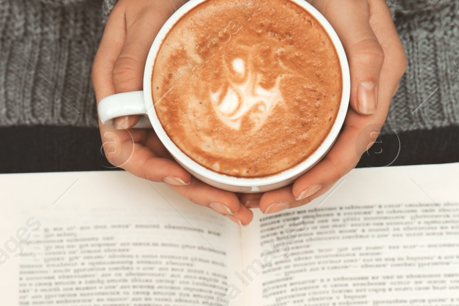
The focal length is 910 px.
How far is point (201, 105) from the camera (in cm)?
43.0
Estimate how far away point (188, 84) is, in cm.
43.1
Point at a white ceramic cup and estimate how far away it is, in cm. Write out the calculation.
Position in the image: (152, 120)
Opposite edges: (97, 110), (348, 92)
Size in the image = √((348 − 97)² + (110 − 92)²) = 252 px
Actual size ≈ 11.9 cm
Distance from the camera = focal length × actual size / size in the image = 910 × 11.9 / 252 = 43.0 cm
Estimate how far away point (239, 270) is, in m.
0.481
